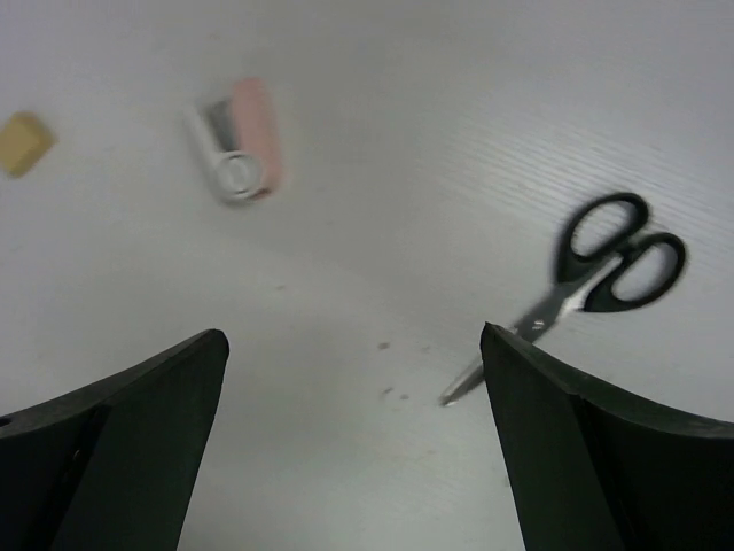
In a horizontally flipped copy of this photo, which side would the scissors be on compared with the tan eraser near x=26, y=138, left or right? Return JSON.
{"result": "left"}
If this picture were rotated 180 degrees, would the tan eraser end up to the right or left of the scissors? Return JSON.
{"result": "right"}
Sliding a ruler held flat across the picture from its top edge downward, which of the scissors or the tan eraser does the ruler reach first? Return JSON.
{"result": "the tan eraser"}
